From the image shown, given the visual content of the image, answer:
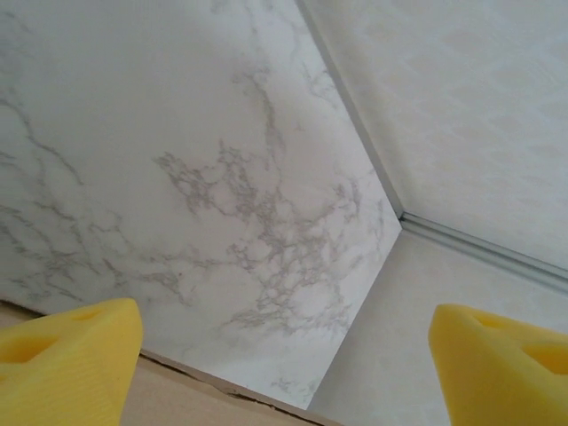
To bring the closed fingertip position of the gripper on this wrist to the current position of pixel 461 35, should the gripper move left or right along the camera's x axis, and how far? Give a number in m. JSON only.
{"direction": "right", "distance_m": 0.130}

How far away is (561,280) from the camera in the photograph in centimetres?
57.7

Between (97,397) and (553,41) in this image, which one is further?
(553,41)

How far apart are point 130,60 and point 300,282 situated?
1.091 ft

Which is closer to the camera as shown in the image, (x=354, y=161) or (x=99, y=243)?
(x=99, y=243)

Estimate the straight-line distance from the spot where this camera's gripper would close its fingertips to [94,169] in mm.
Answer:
167

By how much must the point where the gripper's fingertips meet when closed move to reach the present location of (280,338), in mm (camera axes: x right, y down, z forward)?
(-4, 142, 374)

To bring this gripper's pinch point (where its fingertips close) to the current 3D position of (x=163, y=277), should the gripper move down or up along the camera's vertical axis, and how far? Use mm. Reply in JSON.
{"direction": "down", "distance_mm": 23}

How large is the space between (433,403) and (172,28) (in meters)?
0.695

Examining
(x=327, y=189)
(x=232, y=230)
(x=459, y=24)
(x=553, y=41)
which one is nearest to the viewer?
(x=553, y=41)

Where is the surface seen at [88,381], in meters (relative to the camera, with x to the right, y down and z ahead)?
(-0.041, 0.035, 0.072)

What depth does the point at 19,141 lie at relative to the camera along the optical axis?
0.173m

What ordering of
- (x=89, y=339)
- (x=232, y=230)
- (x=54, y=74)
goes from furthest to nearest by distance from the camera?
(x=232, y=230), (x=54, y=74), (x=89, y=339)

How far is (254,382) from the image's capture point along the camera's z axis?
0.456m

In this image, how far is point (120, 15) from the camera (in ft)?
0.615

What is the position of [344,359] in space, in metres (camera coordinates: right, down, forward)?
(0.125, 0.300, 0.699)

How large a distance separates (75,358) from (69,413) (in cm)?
1.0

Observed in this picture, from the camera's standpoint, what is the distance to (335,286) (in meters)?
0.550

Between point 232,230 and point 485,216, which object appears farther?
point 485,216

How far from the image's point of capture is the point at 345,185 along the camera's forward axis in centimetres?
45.5

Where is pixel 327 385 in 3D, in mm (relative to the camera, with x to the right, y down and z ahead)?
(89, 352, 698)

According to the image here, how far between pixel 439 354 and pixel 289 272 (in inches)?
13.27

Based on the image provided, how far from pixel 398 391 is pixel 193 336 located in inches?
19.20

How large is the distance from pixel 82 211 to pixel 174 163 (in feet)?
0.220

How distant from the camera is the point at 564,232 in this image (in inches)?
17.77

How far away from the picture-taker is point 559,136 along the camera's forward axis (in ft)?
0.963

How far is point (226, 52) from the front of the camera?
0.247m
